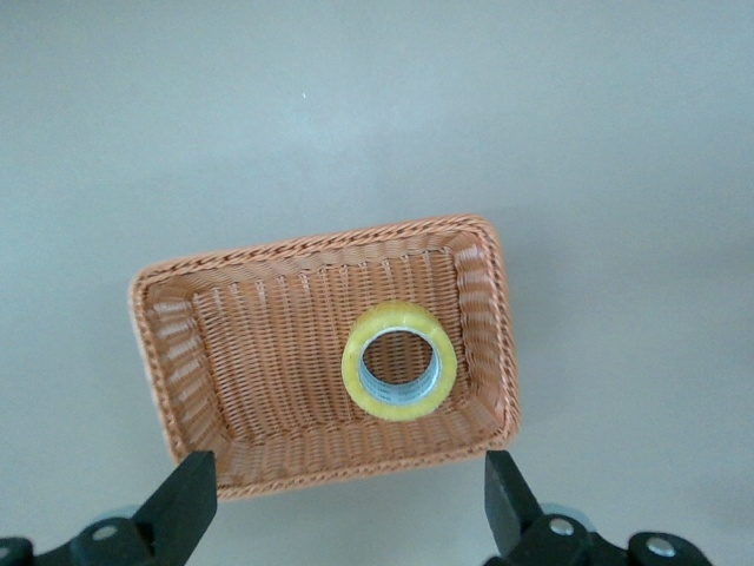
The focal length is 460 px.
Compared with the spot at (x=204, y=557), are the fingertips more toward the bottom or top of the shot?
Top.
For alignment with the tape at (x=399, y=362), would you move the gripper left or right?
right
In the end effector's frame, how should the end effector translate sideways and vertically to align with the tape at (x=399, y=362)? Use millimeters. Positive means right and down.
[31, 47]
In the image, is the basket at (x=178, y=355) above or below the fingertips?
Above.
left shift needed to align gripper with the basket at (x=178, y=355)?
Yes.
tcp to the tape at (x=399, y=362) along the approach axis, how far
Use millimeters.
326
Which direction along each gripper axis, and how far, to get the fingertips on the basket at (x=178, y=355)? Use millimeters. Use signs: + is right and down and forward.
[-187, 28, 277]
